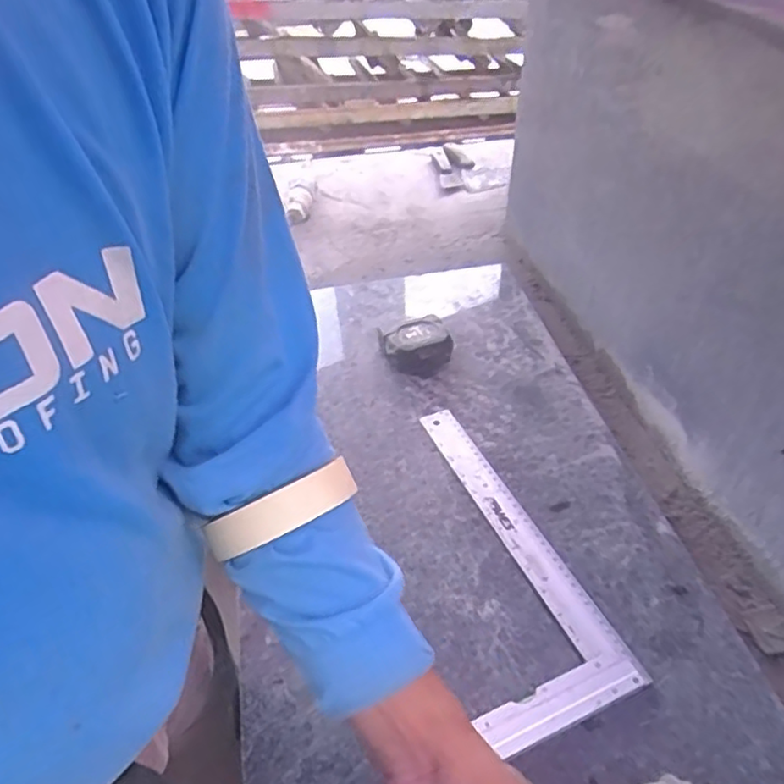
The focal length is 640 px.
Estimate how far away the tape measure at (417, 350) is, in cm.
82.1
